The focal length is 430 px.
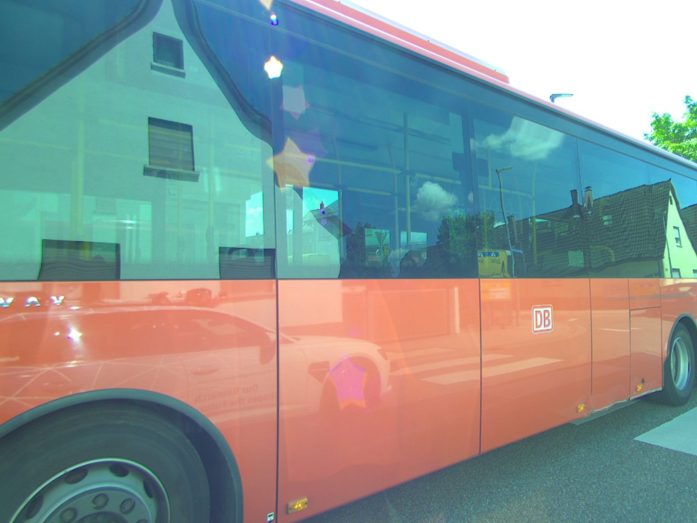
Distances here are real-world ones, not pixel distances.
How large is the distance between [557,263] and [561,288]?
0.21 meters

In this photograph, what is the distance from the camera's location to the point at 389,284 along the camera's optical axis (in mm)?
2483

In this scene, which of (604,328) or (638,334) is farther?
(638,334)

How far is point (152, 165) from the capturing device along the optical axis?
70.0 inches

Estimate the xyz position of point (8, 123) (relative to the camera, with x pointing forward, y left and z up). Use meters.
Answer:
(3.25, 2.61, 1.02)

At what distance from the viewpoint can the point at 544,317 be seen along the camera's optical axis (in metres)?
3.45

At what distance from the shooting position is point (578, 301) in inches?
149

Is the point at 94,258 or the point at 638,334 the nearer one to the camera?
the point at 94,258

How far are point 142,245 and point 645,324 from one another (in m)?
4.90

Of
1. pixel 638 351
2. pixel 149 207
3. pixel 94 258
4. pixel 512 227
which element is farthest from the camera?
pixel 638 351

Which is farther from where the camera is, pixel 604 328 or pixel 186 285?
pixel 604 328

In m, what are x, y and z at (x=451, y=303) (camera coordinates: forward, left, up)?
(2.80, -0.66, -0.26)

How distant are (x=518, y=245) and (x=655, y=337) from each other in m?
2.71

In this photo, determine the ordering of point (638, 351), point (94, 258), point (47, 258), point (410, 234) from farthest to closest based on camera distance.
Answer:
point (638, 351)
point (410, 234)
point (94, 258)
point (47, 258)

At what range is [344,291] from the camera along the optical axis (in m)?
2.30

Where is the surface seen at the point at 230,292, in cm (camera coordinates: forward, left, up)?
(192, 53, -13)

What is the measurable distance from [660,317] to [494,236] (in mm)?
2967

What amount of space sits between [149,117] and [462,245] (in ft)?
6.51

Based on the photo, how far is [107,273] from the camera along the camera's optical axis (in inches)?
63.9

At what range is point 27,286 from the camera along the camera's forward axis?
4.88ft

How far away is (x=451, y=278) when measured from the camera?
9.21 feet

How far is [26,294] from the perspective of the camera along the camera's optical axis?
145cm

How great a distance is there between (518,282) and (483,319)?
50 centimetres
